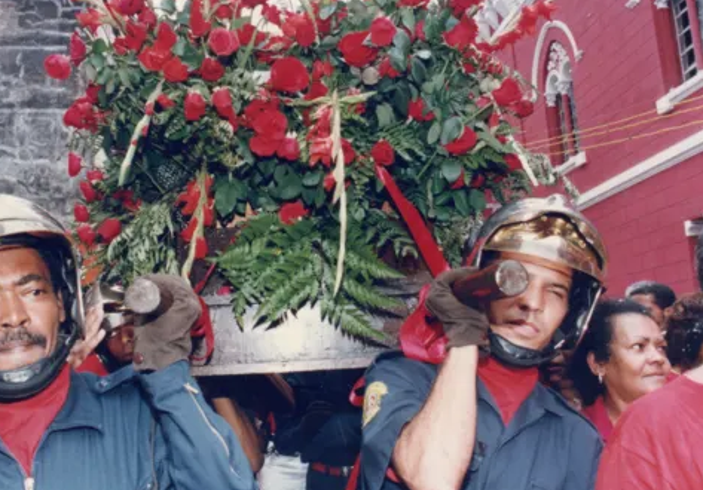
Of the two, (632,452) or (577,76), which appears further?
(577,76)

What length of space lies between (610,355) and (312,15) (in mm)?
2091

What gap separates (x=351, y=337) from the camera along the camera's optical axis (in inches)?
87.2

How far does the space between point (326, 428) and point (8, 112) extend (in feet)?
45.0

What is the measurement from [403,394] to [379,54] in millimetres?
962

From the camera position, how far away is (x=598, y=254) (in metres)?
2.43

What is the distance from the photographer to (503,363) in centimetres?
236

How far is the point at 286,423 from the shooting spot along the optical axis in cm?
307

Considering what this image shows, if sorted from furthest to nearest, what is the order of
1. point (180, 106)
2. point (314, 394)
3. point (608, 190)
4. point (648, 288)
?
1. point (608, 190)
2. point (648, 288)
3. point (314, 394)
4. point (180, 106)

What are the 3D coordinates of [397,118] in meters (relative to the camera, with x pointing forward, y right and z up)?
(2.32, 0.13, 0.37)

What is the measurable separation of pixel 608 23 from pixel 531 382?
1016 centimetres

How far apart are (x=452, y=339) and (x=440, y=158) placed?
52 centimetres

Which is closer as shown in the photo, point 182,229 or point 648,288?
point 182,229

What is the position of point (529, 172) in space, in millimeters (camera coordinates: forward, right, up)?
(2325, 507, 206)

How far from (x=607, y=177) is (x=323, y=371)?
31.9 ft

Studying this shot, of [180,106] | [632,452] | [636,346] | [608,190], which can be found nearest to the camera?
[632,452]

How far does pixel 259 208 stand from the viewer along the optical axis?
7.68 ft

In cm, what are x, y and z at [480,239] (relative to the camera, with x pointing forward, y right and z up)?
(225, 36, 2)

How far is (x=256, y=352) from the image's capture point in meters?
2.17

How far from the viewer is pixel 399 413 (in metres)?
2.16

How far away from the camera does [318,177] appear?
221cm

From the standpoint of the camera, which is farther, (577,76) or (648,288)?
(577,76)

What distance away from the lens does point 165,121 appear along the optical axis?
221 cm
